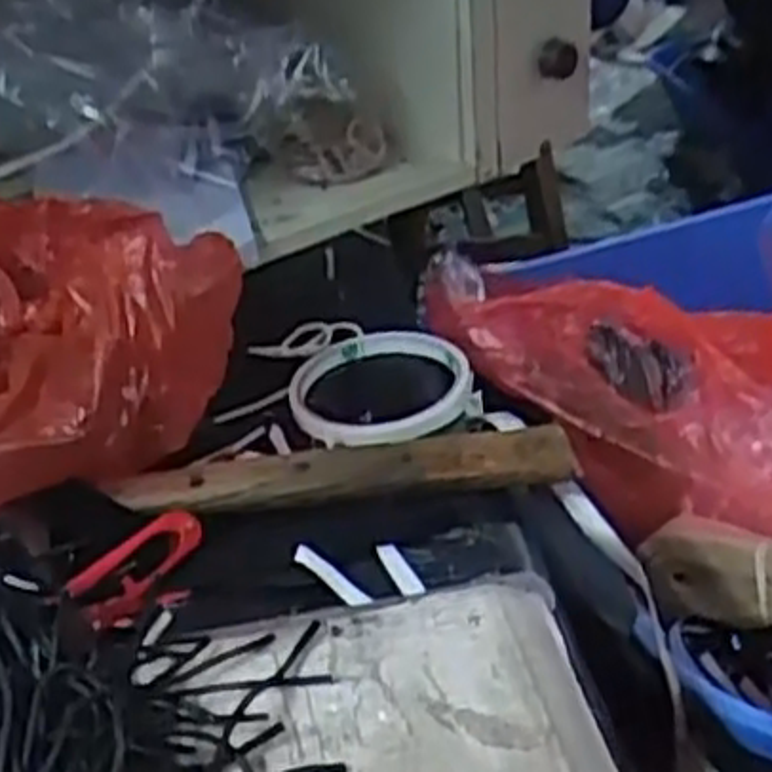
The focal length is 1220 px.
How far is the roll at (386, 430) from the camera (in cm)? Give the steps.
Edges: (289, 405), (473, 374)
Physical size ≈ 8.9 cm
Apparent size = sqrt((473 - 289)^2 + (405 - 374)^2) = 187 px
Distance = focal length * physical size / apparent size = 1220 * 8.9 / 187 = 58.1 cm
